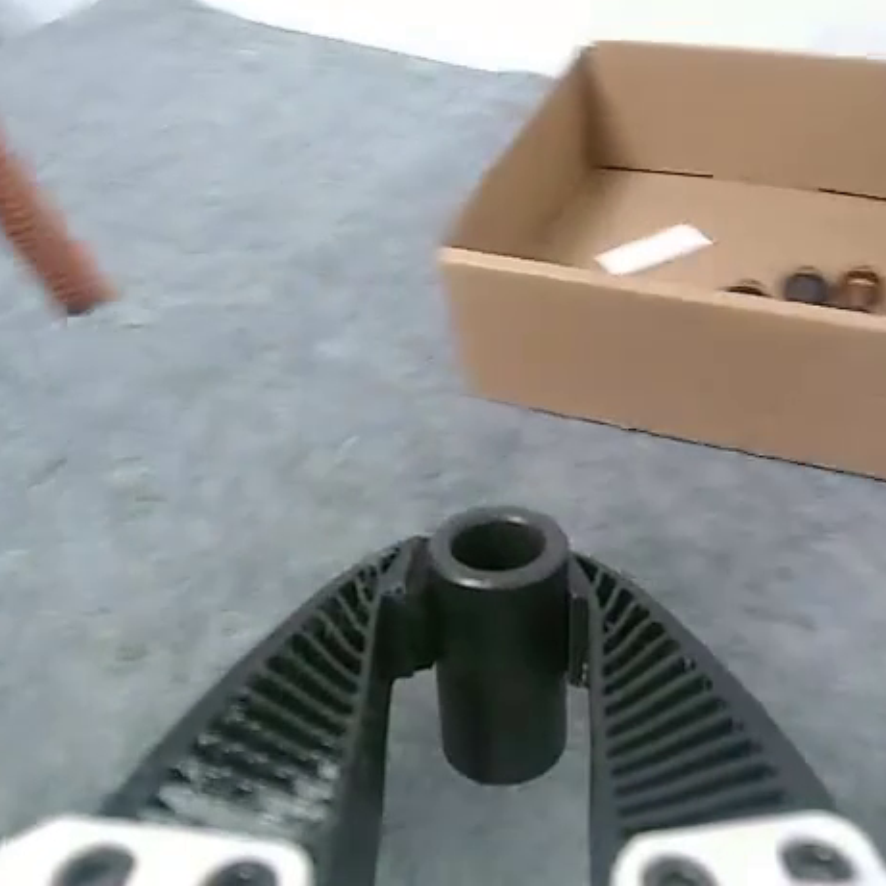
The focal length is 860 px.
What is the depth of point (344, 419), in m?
0.342
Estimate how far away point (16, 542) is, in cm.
30.7
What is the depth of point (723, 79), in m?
0.411
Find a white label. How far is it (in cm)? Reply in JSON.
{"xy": [654, 250], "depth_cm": 40.7}
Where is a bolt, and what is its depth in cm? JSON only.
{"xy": [0, 179], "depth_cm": 11.5}
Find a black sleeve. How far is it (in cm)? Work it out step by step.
Location: (500, 658)
Edges: (482, 782), (498, 508)
Size in the image = √((498 - 482)² + (782 - 508)²) = 274 px
Physical size ≈ 4.3 cm
Distance = focal length × physical size / size in the image = 860 × 4.3 / 274 = 13.5 cm
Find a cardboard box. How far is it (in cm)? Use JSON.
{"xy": [721, 375], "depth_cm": 29.6}
